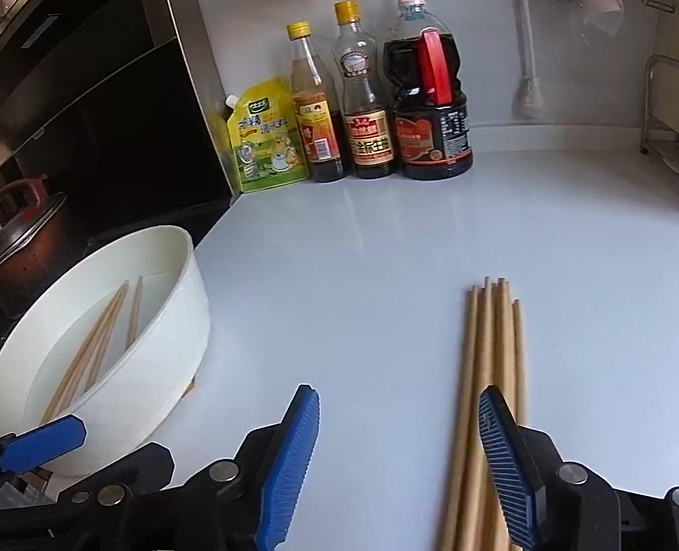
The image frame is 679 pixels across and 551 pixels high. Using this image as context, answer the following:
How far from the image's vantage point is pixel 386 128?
0.513 meters

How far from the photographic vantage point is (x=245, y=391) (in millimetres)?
294

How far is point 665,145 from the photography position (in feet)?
1.363

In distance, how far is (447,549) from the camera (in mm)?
159

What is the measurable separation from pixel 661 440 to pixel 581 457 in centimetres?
5.6

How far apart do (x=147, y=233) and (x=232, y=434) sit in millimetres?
270

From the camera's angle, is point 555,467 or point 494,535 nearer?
point 555,467

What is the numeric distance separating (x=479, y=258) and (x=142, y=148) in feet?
1.933

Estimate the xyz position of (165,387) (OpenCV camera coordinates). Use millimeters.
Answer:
(-136, 82, 272)

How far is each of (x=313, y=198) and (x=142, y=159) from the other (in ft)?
1.129

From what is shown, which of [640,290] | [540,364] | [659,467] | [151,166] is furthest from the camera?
[151,166]

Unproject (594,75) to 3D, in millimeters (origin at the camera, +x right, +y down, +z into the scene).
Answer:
(355, -307, 431)

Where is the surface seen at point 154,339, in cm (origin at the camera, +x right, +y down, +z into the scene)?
(-13.3, 4.3, 25.6)

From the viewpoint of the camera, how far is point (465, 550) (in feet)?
0.500

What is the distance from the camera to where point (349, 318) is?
13.00 inches

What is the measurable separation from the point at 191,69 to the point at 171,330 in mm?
445

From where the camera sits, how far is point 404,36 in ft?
1.370

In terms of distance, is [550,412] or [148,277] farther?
[148,277]

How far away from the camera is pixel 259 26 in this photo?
1.718 feet

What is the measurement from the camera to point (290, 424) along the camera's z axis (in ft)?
0.321

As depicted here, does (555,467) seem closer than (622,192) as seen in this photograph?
Yes

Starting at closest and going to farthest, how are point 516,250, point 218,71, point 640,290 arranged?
point 640,290, point 516,250, point 218,71

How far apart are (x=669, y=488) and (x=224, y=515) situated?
0.229 m
